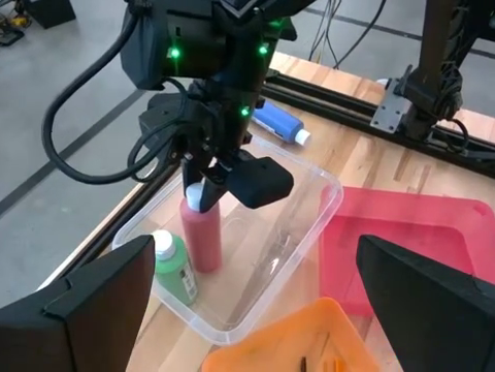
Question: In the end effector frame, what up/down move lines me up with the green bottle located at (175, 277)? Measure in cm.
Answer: Roughly 17.2 centimetres down.

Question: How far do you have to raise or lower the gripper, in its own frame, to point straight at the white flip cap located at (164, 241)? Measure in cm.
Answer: The gripper's vertical error to the white flip cap located at (164, 241), expressed in its own frame, is 12.1 centimetres down.

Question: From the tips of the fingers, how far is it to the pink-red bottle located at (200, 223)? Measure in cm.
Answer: About 29.6 centimetres.

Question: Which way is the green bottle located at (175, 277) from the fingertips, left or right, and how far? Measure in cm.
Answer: Something like 7.1 centimetres to the left.

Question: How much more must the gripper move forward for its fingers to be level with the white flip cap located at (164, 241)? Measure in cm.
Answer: 22.4 centimetres or so.

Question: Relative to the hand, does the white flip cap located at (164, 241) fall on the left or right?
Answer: Left, as far as I can tell.

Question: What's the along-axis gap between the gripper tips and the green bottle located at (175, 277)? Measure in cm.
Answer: It's 23.2 centimetres.

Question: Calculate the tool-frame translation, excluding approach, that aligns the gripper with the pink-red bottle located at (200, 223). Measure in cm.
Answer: It's 4.3 centimetres to the left and 12.0 centimetres down in the gripper's frame.

